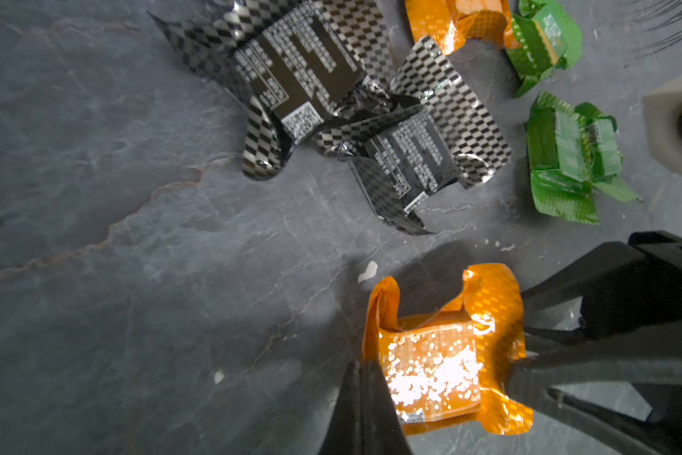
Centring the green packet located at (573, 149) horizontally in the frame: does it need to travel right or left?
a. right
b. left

b

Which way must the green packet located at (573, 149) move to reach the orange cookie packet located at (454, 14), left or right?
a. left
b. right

a

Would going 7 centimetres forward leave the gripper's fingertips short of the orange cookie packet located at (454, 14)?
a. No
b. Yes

b

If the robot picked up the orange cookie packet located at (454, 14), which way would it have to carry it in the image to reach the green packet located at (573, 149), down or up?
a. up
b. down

b

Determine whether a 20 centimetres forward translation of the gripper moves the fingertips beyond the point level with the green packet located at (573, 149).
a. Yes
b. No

a

